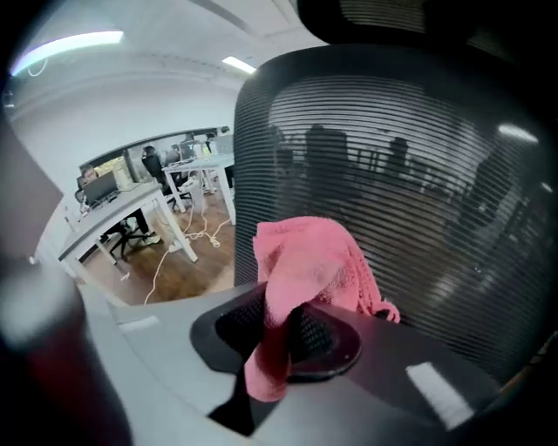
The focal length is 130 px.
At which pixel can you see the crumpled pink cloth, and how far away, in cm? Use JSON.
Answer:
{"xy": [309, 262], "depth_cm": 8.0}

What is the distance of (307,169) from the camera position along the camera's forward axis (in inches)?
3.92

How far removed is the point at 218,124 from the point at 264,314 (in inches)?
170.85

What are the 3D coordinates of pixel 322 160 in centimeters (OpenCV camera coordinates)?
(3.3, -4.5, 9.2)

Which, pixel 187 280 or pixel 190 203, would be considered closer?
pixel 187 280

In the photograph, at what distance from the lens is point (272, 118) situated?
4.32 inches

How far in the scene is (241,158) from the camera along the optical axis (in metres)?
0.138

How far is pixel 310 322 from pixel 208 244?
4.754 ft

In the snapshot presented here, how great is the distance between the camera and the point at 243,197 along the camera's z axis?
143mm

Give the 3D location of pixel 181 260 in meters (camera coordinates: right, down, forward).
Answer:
(-0.962, 0.407, 1.099)

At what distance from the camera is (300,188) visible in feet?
0.345

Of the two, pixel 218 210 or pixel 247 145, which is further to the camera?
pixel 218 210

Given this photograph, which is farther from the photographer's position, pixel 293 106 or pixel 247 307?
pixel 293 106

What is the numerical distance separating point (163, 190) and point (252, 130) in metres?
2.452

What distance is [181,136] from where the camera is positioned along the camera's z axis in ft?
8.000

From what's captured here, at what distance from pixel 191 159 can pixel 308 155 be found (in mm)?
1958

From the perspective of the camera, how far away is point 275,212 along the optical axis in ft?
0.400

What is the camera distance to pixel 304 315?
0.071 m
